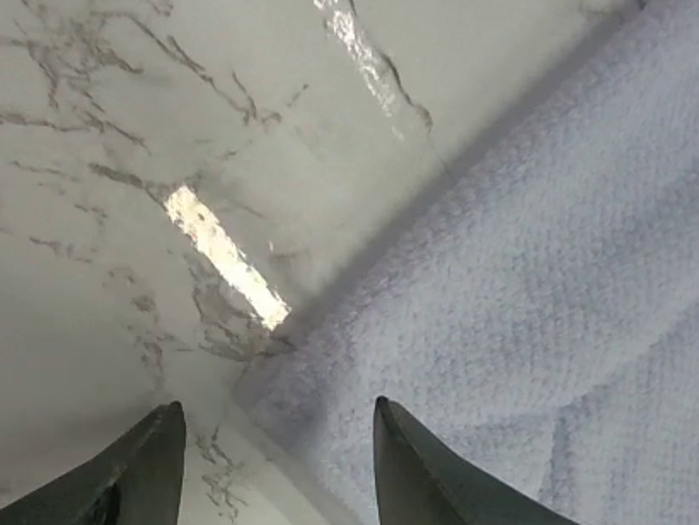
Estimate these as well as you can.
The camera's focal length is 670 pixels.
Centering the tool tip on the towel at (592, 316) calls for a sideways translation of 0.09 m to the right.
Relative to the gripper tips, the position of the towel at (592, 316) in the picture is higher.
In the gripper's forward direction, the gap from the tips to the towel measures 0.05 m.
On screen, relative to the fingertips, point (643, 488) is lower.
